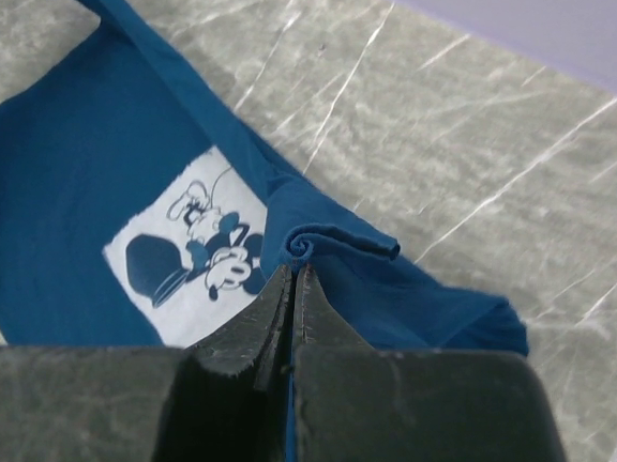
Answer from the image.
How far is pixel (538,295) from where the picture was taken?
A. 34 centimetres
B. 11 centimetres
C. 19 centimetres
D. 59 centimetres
A
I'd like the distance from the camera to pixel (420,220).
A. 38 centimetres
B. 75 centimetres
A
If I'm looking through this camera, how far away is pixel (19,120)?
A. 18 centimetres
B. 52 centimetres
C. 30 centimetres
B
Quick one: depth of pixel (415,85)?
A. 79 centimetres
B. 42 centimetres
B
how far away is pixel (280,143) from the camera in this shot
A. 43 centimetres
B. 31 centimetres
A
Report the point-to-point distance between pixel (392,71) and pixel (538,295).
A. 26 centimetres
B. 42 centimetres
A
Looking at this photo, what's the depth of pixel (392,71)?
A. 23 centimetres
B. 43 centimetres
B
